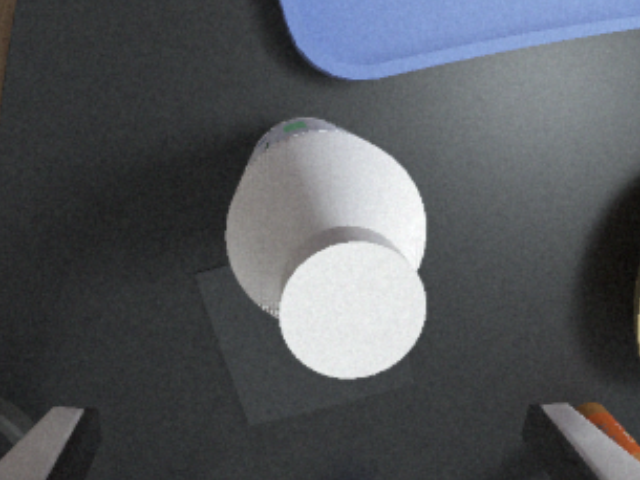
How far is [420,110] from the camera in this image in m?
0.293

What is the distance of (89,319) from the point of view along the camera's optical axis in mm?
311

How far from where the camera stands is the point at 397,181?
15.2 cm

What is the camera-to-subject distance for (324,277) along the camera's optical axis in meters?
0.105

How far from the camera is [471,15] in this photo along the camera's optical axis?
278mm

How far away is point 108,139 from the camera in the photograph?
11.15 inches

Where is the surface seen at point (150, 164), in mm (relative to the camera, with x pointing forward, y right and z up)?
(289, -95, 43)

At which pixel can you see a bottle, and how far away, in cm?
(338, 271), 10.5 cm

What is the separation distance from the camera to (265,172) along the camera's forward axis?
151mm

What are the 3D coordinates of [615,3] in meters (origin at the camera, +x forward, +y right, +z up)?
(0.280, 0.188, 0.146)

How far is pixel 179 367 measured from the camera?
1.061 ft
